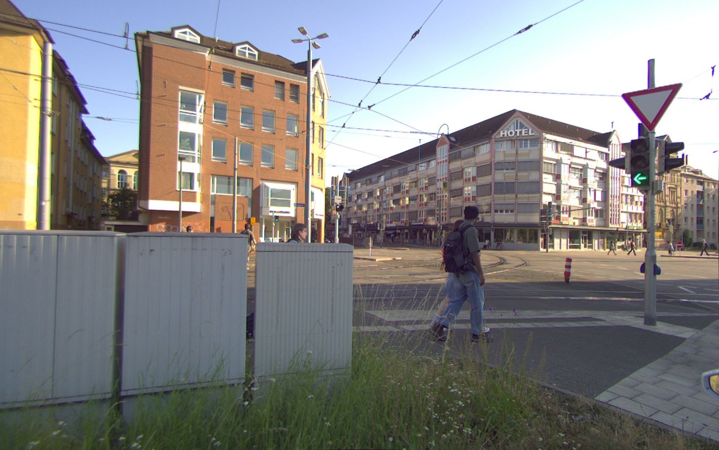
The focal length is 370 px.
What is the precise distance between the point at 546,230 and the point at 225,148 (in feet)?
137

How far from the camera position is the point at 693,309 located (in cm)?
761

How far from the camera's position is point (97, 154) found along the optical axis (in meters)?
54.2

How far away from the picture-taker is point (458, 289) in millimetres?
4947

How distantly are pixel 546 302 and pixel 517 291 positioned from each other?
1728 mm

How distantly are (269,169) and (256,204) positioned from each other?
11.3 ft

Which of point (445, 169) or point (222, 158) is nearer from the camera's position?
point (222, 158)

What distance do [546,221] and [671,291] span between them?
43.6m

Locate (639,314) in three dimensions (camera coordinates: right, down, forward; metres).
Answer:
(4.97, 1.49, 6.61)

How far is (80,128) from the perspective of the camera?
45436mm

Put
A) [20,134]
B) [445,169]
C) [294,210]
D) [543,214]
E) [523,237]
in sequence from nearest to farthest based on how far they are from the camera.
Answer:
[20,134], [294,210], [543,214], [523,237], [445,169]

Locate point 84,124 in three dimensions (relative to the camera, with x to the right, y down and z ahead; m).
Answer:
(-36.23, -12.86, 48.00)

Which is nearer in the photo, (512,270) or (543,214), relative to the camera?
(512,270)

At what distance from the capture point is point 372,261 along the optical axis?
19.3 meters

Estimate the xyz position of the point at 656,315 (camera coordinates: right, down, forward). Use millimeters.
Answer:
(5457, 1571, 6832)

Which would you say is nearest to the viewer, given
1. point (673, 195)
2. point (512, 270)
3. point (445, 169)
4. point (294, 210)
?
point (512, 270)

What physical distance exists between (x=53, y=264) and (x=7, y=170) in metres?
31.9

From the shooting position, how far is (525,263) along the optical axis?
19.6 metres

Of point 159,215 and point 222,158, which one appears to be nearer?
point 159,215

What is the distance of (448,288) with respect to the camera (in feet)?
16.6

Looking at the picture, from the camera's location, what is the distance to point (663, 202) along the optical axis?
72919 mm

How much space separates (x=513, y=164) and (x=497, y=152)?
2856 millimetres

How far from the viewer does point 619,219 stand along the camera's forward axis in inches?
2540
